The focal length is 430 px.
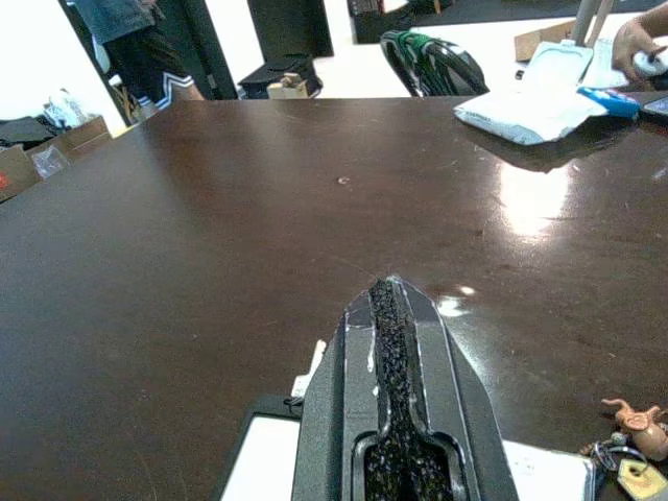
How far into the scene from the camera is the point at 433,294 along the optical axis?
341 millimetres

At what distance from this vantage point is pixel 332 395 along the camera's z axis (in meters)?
0.07

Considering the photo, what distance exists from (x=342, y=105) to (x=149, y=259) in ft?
1.36

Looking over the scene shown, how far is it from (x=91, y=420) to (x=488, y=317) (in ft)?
0.99

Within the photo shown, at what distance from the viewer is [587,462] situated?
225 mm

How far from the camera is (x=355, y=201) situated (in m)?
0.47

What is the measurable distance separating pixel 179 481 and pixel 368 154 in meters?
0.42

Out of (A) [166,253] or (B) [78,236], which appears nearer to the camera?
(A) [166,253]

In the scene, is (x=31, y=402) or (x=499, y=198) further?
(x=499, y=198)

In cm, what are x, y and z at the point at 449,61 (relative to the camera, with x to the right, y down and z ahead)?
(20.3, -35.7, 77.9)

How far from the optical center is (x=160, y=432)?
294 millimetres

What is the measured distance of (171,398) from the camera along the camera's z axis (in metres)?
0.32

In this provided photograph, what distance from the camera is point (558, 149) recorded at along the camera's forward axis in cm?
47.0

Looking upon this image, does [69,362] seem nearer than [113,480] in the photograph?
No

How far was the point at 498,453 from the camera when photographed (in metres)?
0.06

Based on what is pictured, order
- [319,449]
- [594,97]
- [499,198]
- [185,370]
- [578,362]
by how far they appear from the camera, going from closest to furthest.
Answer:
[319,449]
[578,362]
[185,370]
[499,198]
[594,97]

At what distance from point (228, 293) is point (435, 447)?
350mm

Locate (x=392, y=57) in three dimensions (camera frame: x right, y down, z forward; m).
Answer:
(0.123, -0.445, 0.958)

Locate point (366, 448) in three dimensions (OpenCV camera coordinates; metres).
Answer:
(0.004, 0.030, 0.066)

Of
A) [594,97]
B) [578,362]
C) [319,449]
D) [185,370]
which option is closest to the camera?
[319,449]

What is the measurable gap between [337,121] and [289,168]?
0.14 m

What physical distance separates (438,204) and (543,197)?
0.322ft

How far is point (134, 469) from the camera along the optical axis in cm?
27.7
